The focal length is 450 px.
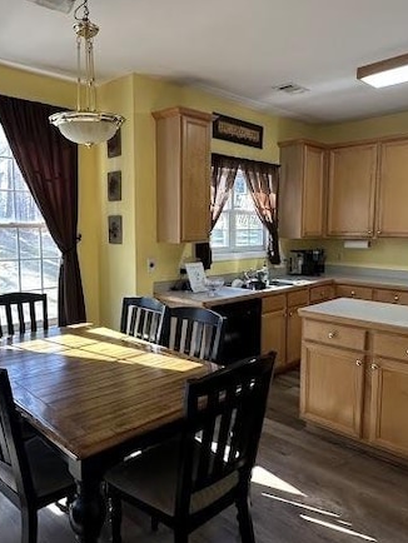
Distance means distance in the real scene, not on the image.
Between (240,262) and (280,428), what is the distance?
2.07 metres

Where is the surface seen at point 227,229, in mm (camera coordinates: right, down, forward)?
(249, -460, 4923)

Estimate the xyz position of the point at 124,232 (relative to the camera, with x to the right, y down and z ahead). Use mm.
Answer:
(-700, -347, 3942)

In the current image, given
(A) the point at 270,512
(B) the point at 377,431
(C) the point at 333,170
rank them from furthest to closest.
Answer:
(C) the point at 333,170 > (B) the point at 377,431 > (A) the point at 270,512

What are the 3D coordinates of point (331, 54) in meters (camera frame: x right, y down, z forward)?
(0.96, -1.65, 3.43)

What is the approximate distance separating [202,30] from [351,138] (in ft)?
10.0

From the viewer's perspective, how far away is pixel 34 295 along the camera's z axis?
3.18m

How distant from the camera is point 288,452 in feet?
9.89

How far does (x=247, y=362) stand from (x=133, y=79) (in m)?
2.97

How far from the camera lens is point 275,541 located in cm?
219

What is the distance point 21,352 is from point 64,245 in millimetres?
1468

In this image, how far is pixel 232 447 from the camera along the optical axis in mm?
1814

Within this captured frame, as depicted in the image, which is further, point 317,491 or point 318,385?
point 318,385

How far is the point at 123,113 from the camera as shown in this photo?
3.86 metres

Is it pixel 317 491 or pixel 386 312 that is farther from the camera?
pixel 386 312

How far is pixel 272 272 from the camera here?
209 inches

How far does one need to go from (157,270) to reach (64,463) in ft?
7.47

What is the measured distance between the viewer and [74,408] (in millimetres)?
1828

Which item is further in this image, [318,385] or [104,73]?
[104,73]

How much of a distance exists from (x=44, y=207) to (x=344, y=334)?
8.45 feet

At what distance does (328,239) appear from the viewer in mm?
5795

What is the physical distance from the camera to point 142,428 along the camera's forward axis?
5.50 feet

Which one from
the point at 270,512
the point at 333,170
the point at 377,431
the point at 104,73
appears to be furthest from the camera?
the point at 333,170
